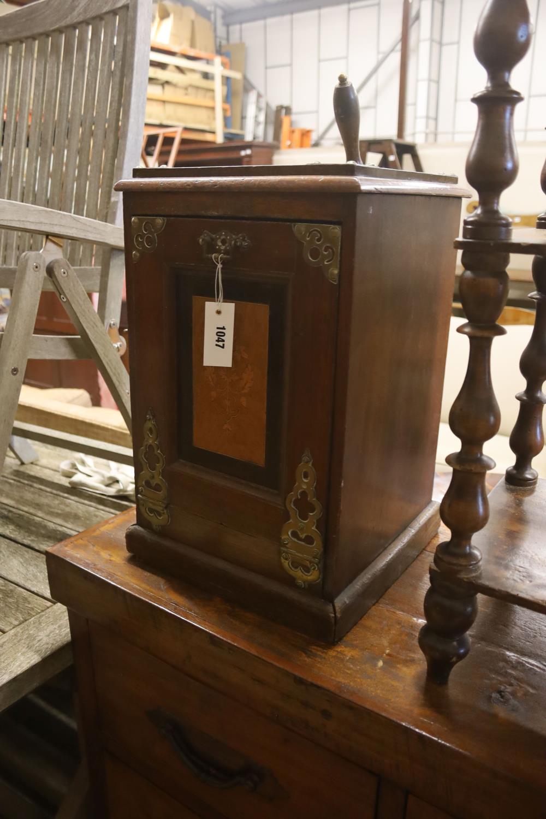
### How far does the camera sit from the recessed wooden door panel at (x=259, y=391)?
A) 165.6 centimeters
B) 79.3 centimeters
B

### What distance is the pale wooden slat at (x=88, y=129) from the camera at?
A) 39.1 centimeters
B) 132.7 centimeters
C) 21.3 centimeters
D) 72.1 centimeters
B

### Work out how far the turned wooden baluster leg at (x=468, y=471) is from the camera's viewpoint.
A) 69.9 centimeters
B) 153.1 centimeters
A

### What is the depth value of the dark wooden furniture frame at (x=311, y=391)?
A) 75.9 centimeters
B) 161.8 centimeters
A

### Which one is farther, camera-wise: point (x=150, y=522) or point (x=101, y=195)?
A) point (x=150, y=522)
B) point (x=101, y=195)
B

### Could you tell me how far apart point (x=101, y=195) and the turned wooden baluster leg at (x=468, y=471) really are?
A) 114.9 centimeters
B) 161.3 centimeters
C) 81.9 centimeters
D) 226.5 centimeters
C

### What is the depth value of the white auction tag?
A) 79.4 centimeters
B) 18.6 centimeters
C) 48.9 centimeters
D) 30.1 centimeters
A

